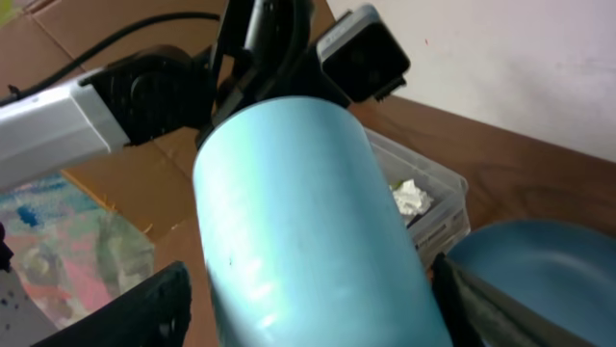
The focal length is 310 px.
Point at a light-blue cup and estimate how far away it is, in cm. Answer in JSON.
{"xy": [320, 282], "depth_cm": 7.0}
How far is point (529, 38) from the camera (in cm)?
40.7
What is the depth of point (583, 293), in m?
0.326
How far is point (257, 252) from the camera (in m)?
0.078
